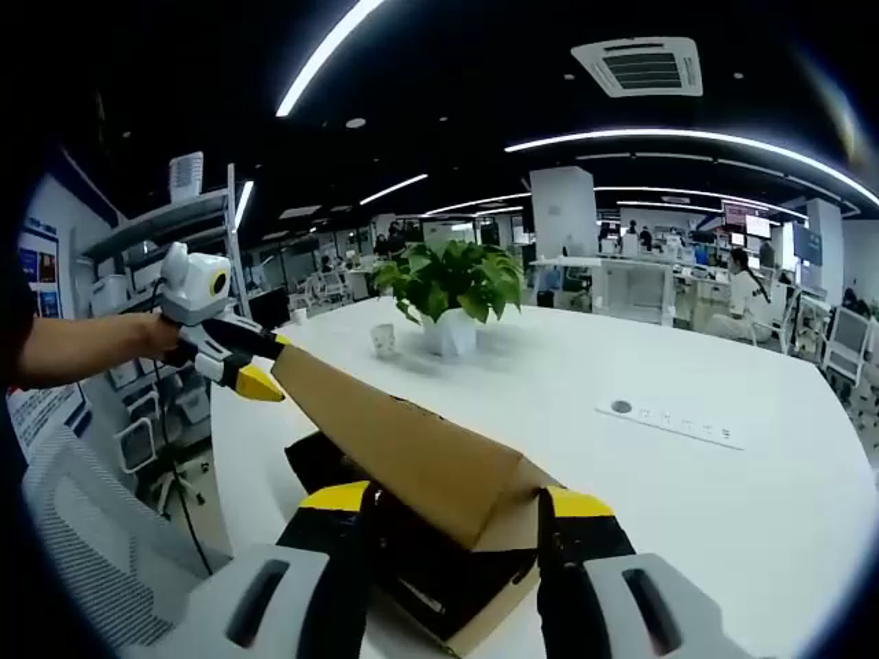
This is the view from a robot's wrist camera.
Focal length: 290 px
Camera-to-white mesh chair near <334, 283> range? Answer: 550.0 centimetres
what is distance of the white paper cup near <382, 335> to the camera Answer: 79.5 centimetres
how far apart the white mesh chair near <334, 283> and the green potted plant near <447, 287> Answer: 556.4 centimetres
